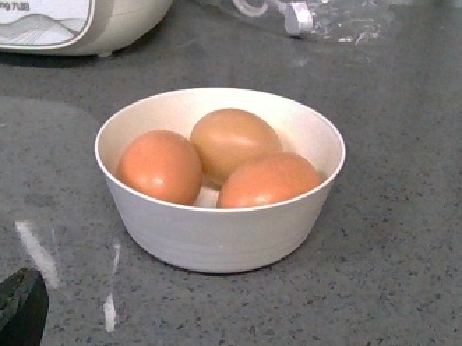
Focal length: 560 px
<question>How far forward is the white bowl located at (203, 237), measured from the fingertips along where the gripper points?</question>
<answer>111 millimetres.</answer>
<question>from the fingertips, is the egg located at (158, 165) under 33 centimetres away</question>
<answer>Yes.</answer>
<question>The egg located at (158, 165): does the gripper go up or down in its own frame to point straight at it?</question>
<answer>Down.</answer>
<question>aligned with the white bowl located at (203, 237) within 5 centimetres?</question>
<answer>No.</answer>
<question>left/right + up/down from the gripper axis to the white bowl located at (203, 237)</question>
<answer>Left by 15 millimetres, down by 75 millimetres.</answer>
